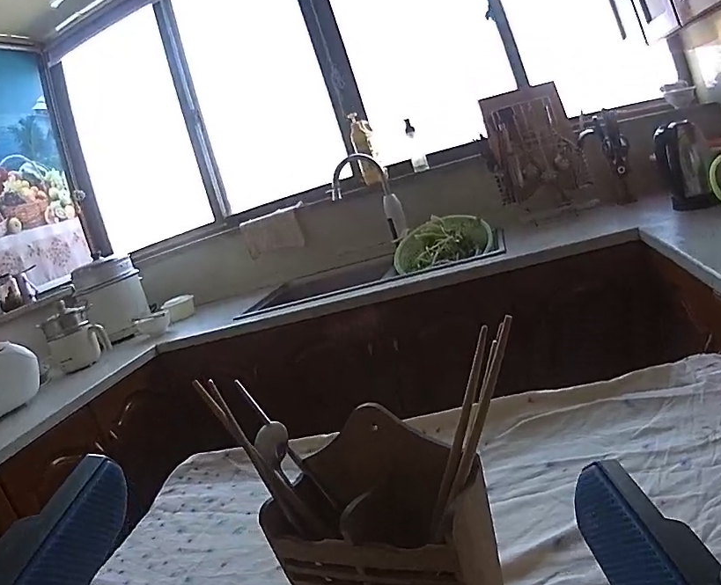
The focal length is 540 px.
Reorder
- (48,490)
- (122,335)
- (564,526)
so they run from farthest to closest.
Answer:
(122,335)
(48,490)
(564,526)

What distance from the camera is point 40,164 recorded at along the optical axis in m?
2.12

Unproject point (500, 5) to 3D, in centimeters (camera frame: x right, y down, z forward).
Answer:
(53.4, -108.5, 180.1)

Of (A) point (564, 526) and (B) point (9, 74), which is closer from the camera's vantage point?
(A) point (564, 526)

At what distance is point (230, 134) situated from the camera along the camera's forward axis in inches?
86.27

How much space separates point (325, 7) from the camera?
1953 millimetres

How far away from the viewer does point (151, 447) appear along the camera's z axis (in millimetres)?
1479

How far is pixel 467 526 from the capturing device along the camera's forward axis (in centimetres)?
31.0

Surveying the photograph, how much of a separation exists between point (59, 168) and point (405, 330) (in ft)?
6.16

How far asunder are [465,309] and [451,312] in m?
0.04

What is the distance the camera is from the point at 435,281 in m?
1.36

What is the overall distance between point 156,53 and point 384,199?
1.31 meters

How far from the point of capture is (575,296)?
4.225ft

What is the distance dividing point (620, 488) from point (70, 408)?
1398 mm

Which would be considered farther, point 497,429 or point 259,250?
point 259,250

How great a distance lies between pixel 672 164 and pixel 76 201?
243.8cm

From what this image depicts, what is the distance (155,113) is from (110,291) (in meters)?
0.90

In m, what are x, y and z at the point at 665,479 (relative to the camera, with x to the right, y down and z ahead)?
(0.288, 0.174, 0.430)

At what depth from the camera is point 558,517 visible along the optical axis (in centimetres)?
44.2

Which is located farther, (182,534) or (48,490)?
(48,490)

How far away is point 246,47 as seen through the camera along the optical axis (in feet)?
6.82

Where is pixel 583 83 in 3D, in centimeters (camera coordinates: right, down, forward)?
(82.9, -77.9, 179.1)

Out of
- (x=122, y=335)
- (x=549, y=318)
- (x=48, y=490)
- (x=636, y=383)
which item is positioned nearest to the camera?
(x=636, y=383)
